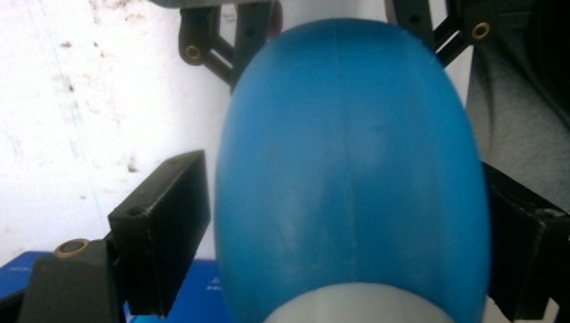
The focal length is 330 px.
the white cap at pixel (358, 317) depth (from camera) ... 5 cm
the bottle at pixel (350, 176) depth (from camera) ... 6 cm
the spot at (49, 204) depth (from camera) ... 29 cm
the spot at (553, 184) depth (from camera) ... 32 cm
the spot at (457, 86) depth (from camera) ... 23 cm
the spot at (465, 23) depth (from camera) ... 10 cm
